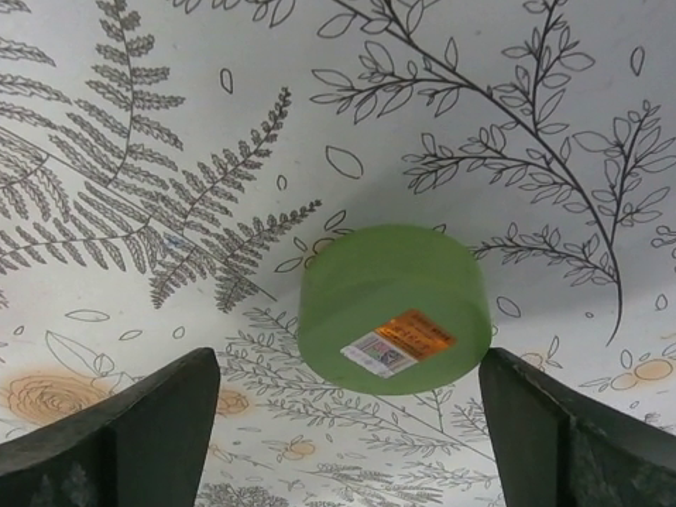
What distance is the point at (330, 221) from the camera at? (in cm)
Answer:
13.5 centimetres
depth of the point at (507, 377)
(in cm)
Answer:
12.1 centimetres
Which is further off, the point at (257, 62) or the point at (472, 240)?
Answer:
the point at (472, 240)
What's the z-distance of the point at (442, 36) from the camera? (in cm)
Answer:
10.3 centimetres
